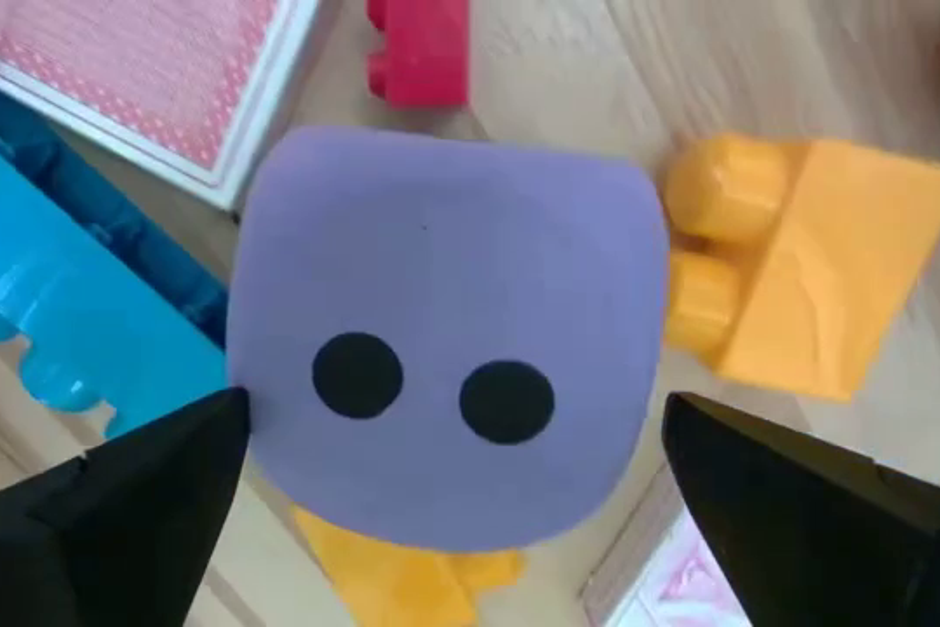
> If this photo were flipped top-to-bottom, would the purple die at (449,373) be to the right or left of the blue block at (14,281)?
Right.
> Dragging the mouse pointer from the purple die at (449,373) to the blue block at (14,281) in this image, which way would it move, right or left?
Left.
